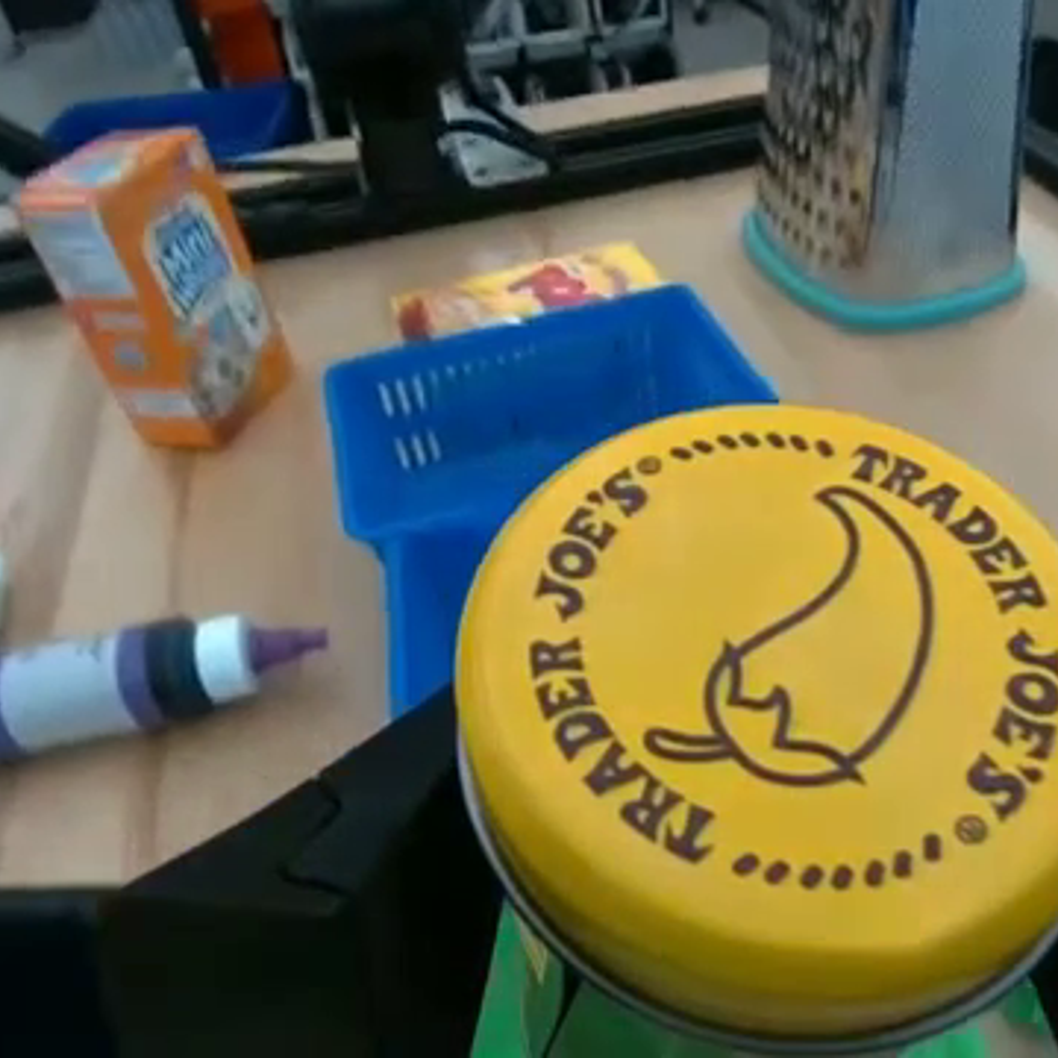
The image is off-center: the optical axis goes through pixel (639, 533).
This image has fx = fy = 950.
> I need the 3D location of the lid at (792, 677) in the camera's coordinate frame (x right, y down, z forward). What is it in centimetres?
(1.0, 1.0, 6.3)
